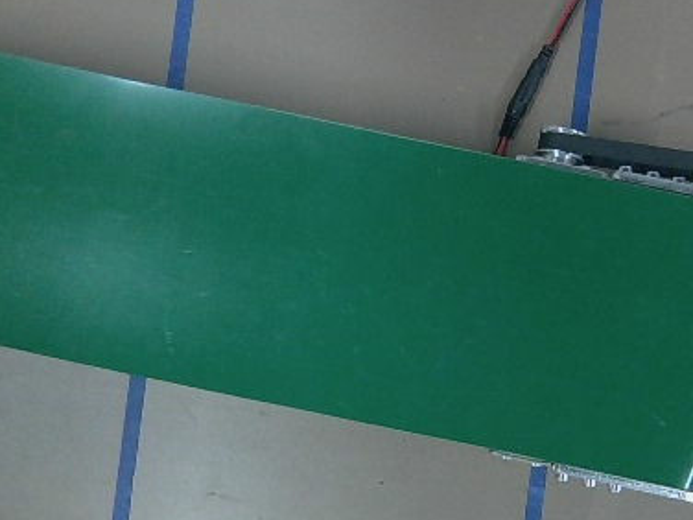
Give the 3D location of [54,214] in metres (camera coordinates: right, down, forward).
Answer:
(-0.151, -0.023, 0.466)

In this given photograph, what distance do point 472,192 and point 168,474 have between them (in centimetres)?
25.0

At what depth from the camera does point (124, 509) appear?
520 millimetres

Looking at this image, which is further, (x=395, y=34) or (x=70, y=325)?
(x=395, y=34)

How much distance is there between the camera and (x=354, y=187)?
450 mm

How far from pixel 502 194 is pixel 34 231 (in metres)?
0.245

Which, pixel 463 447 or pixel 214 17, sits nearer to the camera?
pixel 463 447

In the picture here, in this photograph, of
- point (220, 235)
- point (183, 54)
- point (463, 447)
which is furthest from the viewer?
point (183, 54)

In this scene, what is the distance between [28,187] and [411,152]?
201 mm

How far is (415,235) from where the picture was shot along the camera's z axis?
44.5 cm

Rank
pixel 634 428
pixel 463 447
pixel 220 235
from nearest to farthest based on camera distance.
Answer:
pixel 634 428 < pixel 220 235 < pixel 463 447

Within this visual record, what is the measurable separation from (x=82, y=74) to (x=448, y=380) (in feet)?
0.819

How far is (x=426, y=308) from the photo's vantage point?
442 mm

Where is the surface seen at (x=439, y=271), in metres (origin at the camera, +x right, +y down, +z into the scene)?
(0.048, 0.006, 0.442)

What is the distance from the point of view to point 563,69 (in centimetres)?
51.2

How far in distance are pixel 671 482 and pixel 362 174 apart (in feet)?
0.746

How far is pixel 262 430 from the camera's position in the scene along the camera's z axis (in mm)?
515

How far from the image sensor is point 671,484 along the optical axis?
42.1cm

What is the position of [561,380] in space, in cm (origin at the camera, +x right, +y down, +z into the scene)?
(11.1, 6.2, 43.1)

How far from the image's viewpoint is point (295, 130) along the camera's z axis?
0.456 metres

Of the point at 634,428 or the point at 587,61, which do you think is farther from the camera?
the point at 587,61

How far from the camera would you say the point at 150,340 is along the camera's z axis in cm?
45.6

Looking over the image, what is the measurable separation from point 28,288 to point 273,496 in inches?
7.15
